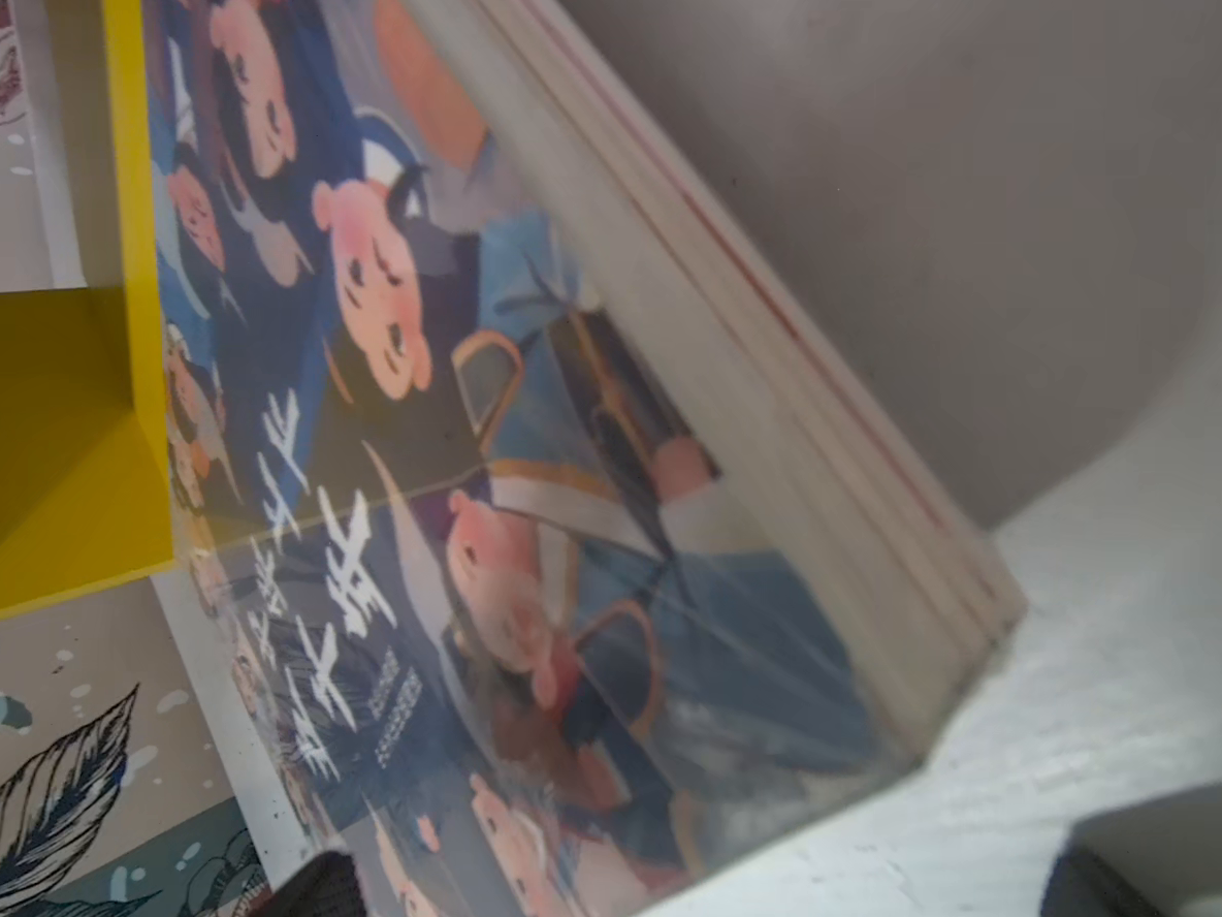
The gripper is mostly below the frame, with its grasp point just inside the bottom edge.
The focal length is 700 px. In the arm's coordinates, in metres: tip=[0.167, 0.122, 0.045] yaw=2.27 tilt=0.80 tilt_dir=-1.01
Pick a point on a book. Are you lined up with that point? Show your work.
Book: at (609, 603)
Spot straight below the gripper: (698, 884)
Offset right in the picture ≈ -0.003 m
Offset up in the picture ≈ 0.043 m
Picture right, in the arm's axes = (cos(yaw), sin(yaw)) = (cos(2.27), sin(2.27)) = (-0.644, 0.765)
Picture up, in the arm's axes = (-sin(yaw), cos(yaw)) = (-0.765, -0.644)
Move = offset right × picture right + offset up × picture up = -0.003 × (-0.644, 0.765) + 0.043 × (-0.765, -0.644) = (-0.031, -0.030) m
Goal = tip + move = (0.167, 0.122) + (-0.031, -0.030) = (0.136, 0.092) m
Length of the move = √((-0.031)² + (-0.030)²) = 0.043 m
Lined up (within 0.02 m)? 0.043 ≥ 0.02, so no
